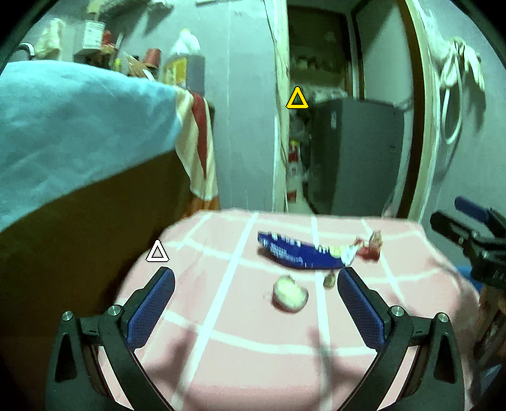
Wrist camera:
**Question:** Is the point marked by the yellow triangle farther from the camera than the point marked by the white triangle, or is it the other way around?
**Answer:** point marked by the yellow triangle

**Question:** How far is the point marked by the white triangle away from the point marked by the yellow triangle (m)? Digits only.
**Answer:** 1.763

